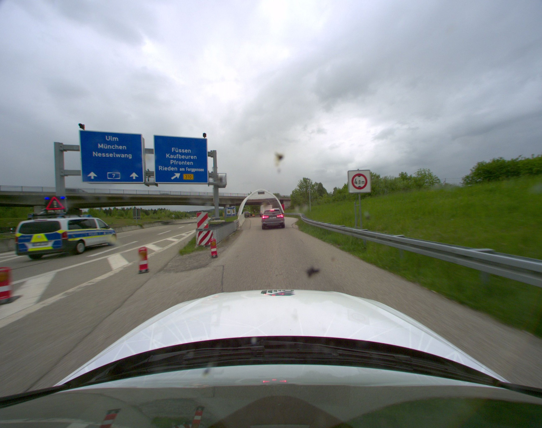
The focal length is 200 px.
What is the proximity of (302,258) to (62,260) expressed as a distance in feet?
34.6

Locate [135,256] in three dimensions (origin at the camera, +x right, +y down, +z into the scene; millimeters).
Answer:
(-5958, 1862, 8684)

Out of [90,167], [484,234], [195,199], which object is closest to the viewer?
[484,234]

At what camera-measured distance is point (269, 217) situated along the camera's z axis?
16543 mm

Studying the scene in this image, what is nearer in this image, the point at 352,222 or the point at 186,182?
the point at 352,222

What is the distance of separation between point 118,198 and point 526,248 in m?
60.3

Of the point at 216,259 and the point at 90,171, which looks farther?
the point at 90,171

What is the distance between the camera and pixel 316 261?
602cm

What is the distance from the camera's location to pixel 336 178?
926 cm

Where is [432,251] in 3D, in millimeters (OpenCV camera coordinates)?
(3203, 784, 4105)

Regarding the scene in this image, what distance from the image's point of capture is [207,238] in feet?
31.9

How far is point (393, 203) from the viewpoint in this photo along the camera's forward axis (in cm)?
1391

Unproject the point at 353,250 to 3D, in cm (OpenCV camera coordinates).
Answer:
(267, 127, 686)

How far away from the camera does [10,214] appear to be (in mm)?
61880

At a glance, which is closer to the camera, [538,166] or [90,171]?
[538,166]

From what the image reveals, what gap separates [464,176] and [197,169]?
25.9 m

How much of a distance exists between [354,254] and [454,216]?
4.42m

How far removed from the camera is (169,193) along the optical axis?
53057 millimetres

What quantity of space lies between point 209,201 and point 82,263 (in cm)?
5550

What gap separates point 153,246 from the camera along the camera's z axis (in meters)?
11.9

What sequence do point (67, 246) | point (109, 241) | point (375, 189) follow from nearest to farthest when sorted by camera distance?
point (67, 246) < point (109, 241) < point (375, 189)

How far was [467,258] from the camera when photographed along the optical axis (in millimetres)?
3447

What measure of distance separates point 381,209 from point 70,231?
1660 cm
